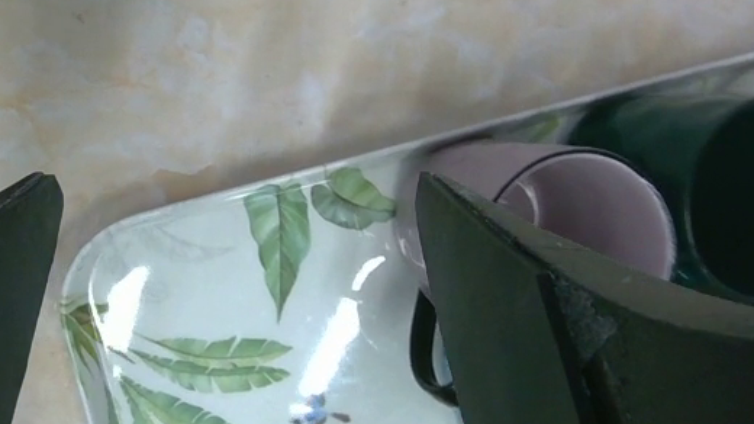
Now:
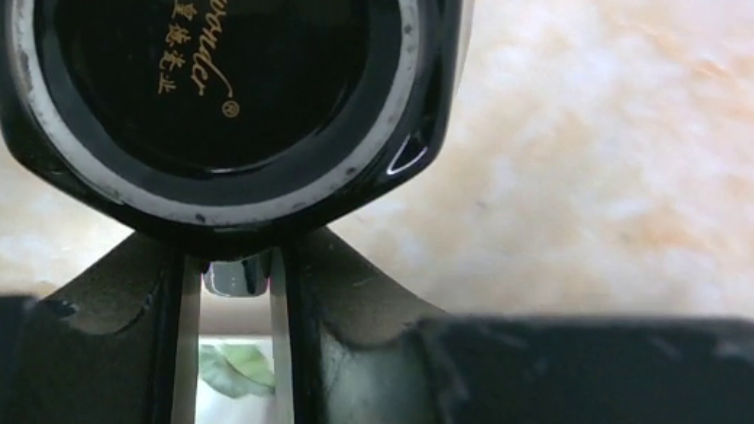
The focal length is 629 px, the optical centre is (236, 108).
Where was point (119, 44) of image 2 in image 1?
moved
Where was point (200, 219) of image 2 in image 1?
moved
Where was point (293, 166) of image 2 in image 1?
moved
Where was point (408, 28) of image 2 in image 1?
moved
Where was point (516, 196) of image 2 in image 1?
out of view
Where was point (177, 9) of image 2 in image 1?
moved
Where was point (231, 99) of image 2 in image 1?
moved
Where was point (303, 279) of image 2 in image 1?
on the gripper
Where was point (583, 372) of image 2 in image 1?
on the gripper
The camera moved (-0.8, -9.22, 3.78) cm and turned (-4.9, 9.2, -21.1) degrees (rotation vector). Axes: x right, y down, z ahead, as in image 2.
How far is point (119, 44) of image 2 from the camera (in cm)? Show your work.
In image 1: it moved, so can't triangulate
Depth ~ 8.7 cm
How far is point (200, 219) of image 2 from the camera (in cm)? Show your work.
In image 1: it moved, so can't triangulate
Depth ~ 8.8 cm
